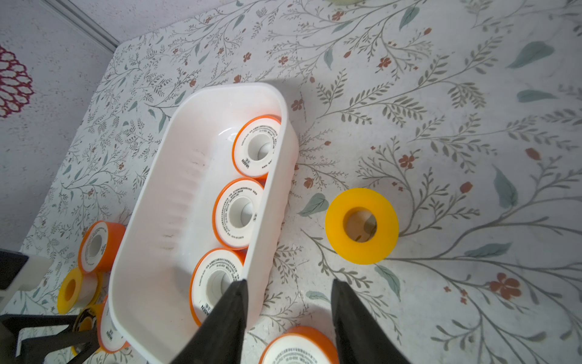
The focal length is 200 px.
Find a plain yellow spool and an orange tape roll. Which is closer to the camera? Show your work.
Plain yellow spool: at (356, 200), depth: about 17.6 cm
Orange tape roll: at (102, 239), depth: about 31.3 cm
Comparison: 17.6 < 31.3
Closer: plain yellow spool
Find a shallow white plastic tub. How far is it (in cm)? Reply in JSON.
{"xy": [168, 238], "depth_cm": 25.9}
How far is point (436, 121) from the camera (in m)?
0.19
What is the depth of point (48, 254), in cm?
40.6
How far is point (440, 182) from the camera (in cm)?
17.8
